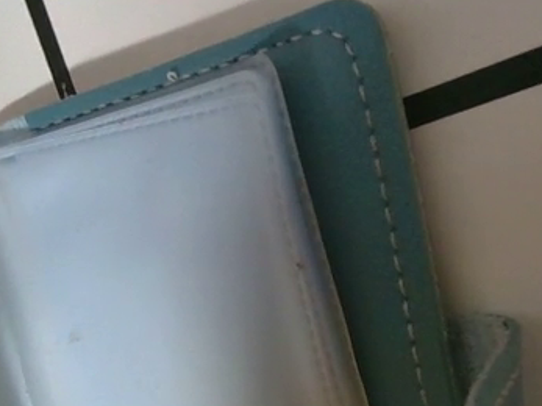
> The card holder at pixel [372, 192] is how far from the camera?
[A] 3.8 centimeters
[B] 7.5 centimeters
B
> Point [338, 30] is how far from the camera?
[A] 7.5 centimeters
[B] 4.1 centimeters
A
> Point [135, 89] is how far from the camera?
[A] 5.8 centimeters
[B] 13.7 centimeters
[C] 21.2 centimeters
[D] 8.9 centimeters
D
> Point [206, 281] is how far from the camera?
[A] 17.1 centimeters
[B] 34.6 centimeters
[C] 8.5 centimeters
C
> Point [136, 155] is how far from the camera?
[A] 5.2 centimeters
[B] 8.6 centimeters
B
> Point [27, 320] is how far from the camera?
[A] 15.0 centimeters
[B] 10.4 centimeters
B
